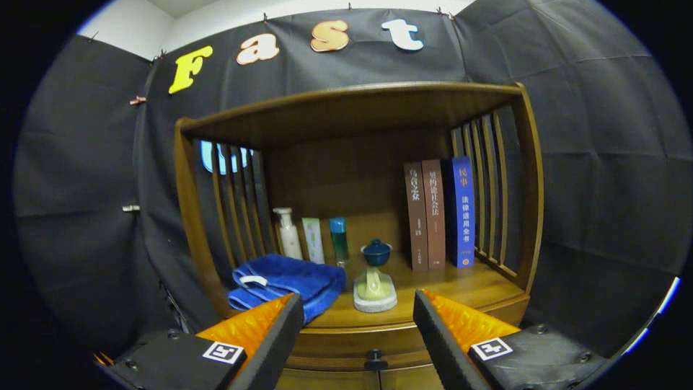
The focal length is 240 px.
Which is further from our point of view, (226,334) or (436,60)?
(436,60)

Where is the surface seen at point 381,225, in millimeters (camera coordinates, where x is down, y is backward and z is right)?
(98, -641, 97)

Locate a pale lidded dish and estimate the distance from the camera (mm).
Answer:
(376,290), 355 mm

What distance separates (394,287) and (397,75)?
1063mm

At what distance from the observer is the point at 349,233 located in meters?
0.65

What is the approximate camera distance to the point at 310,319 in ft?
1.07

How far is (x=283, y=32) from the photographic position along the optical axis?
1019mm

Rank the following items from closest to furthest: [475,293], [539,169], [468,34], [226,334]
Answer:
[226,334] → [539,169] → [475,293] → [468,34]

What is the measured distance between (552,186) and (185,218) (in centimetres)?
106.9

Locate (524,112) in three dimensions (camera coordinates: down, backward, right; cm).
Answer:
(-14.9, -26.4, 27.1)

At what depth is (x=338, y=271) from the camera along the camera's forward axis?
0.44 meters

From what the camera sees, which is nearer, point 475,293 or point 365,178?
point 475,293

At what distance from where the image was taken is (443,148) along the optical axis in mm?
610

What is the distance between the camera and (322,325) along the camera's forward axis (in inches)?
12.55

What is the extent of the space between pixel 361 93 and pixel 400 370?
1.614 feet

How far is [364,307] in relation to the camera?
0.34m

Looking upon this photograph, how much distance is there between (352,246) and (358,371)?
40.5 cm

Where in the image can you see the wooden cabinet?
[354, 376]

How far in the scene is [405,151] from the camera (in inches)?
24.39
